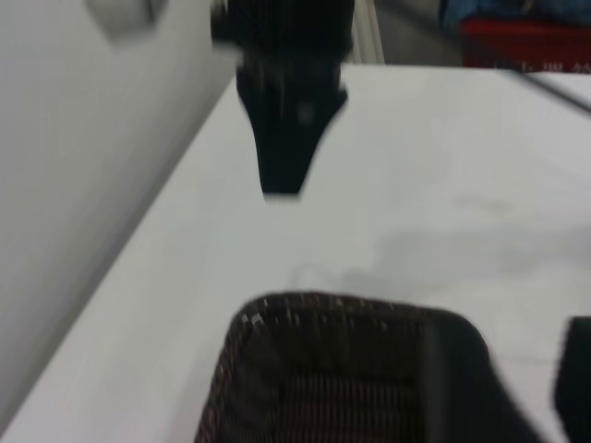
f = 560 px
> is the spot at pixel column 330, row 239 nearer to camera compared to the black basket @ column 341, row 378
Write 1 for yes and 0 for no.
0
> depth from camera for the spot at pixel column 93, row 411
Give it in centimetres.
Its depth is about 58.6 cm.
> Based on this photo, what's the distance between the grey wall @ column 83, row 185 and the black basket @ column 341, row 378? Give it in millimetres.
The distance is about 426 mm.
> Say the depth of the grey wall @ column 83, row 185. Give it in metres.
Roughly 0.732 m from the viewpoint.
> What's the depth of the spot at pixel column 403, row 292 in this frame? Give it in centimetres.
Somewhere near 59.3 cm.
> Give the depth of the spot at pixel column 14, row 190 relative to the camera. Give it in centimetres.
That's 63.5 cm.
